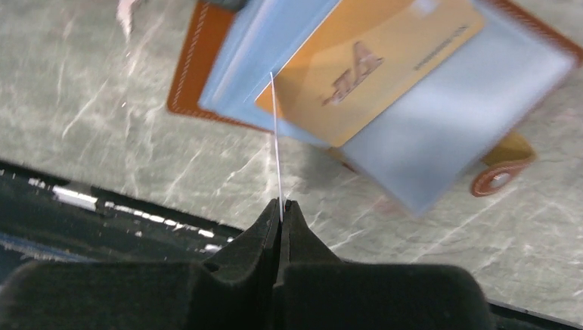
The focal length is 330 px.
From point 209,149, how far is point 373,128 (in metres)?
0.097

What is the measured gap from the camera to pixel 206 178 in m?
0.207

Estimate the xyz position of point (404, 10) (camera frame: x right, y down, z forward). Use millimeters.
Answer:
(41, -56, 118)

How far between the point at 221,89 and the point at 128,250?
0.169m

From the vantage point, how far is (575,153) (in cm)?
17.2

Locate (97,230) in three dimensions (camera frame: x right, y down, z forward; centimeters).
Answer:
(-14.0, 4.7, 23.8)

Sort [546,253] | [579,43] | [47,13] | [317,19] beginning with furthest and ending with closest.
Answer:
[546,253]
[47,13]
[579,43]
[317,19]

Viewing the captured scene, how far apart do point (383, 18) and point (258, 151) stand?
0.336 ft

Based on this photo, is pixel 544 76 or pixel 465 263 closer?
pixel 544 76

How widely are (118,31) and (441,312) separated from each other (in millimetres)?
194

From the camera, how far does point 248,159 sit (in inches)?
7.76

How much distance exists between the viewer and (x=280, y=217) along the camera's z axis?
118 millimetres

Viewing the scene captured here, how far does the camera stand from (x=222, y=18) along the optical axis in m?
0.124

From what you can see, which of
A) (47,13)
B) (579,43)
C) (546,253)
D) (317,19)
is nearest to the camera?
(317,19)

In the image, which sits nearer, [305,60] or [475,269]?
[305,60]

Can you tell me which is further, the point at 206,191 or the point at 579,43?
the point at 206,191

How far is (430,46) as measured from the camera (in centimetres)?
12.9

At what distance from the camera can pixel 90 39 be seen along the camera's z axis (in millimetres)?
174

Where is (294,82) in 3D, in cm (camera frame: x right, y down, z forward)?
(0.1, -3.4, 13.6)

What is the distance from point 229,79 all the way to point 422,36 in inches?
3.05

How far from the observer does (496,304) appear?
22.8 centimetres

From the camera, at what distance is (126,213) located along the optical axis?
0.227 meters

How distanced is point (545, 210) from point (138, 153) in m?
0.248
